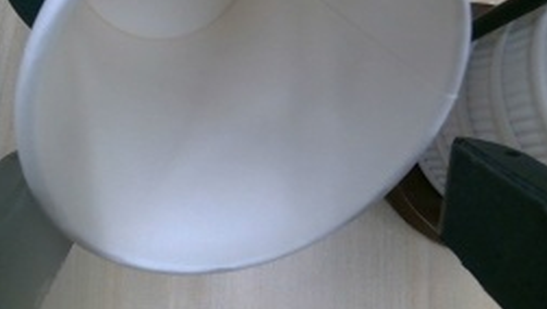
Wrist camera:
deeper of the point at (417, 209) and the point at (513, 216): the point at (417, 209)
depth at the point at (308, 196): 0.10 meters
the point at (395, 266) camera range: 0.20 meters
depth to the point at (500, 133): 0.15 meters
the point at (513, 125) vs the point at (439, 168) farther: the point at (439, 168)
